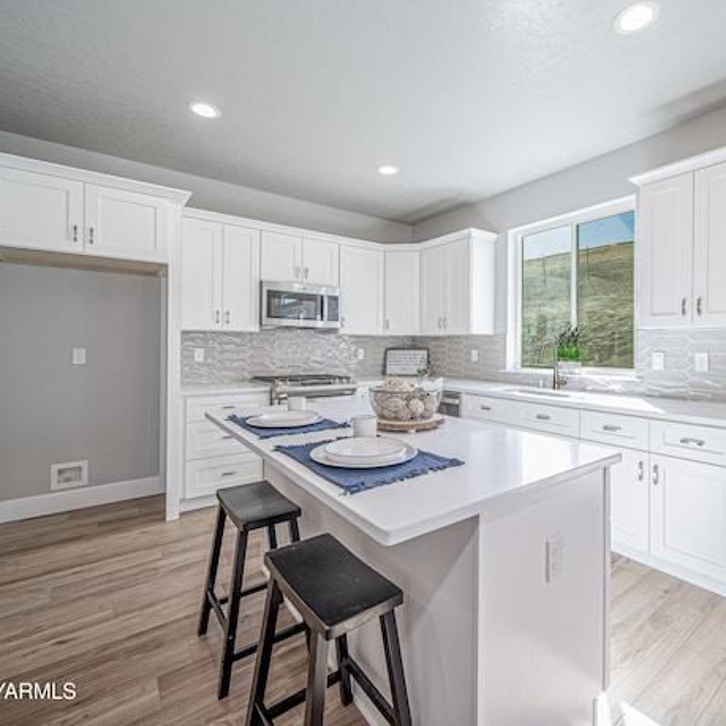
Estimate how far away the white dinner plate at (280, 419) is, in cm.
179.0
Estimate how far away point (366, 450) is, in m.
1.30
